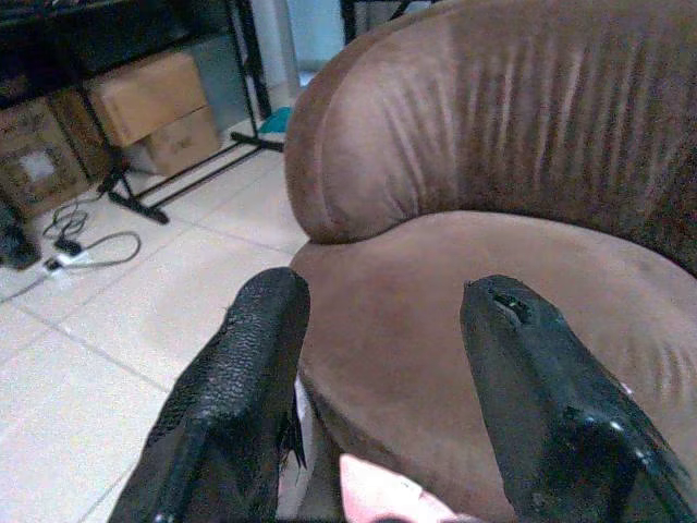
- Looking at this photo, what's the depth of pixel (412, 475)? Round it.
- That's 52 centimeters.
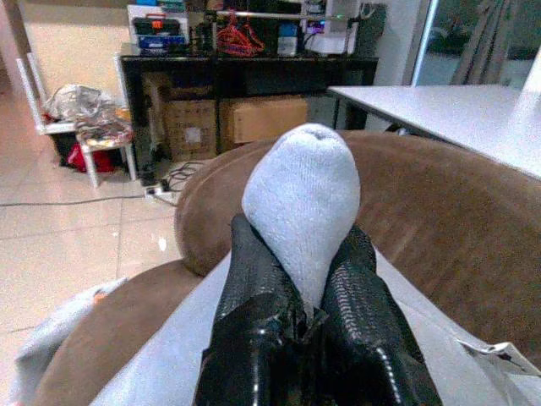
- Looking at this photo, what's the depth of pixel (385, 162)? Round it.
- That's 58 centimeters.
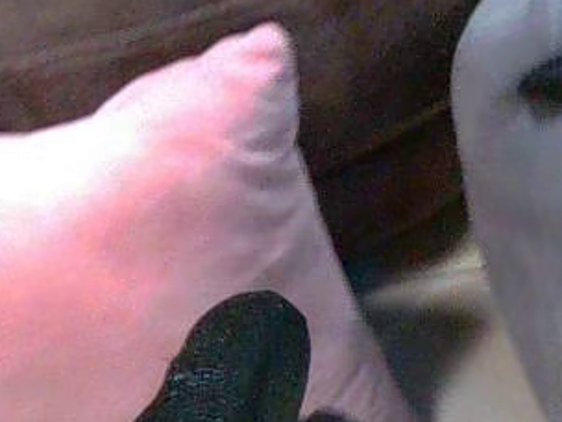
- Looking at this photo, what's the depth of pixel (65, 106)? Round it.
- That's 37 centimeters.
